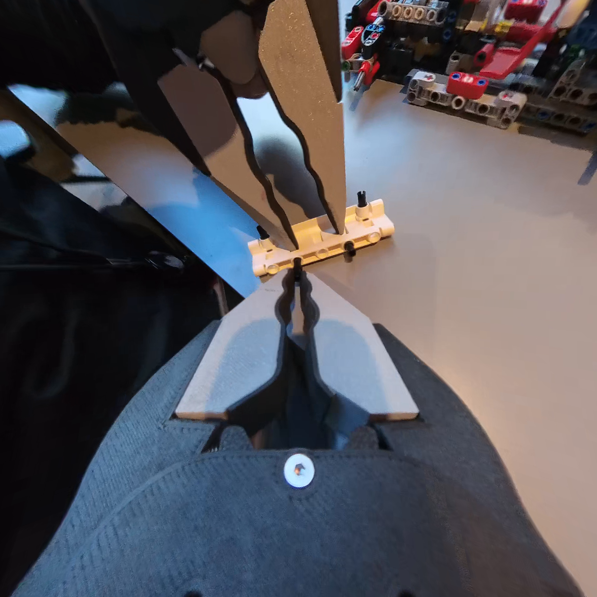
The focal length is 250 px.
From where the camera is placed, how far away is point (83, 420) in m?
0.14

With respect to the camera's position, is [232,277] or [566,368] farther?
[232,277]

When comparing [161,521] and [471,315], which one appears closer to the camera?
[161,521]

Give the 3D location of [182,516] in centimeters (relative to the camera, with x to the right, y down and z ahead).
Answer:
(-2.0, 3.8, 4.4)

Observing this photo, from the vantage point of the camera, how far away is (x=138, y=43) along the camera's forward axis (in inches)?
4.01

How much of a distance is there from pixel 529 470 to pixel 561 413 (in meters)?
0.03

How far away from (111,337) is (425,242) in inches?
8.16

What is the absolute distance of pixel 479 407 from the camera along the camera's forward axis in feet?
0.39

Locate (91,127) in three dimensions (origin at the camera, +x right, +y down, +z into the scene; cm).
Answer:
(-21.6, -17.8, 26.1)

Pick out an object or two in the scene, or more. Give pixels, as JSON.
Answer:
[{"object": "black pin", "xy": [296, 263]}]

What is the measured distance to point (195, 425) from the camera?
0.06 m

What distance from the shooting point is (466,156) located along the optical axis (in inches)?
6.43

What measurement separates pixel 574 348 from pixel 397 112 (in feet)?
0.61

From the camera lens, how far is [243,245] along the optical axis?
0.18 meters

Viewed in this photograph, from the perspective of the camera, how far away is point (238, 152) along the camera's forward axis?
0.403 ft

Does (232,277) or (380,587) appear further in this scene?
(232,277)

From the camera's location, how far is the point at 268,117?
8.43 inches

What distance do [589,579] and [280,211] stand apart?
0.20 meters
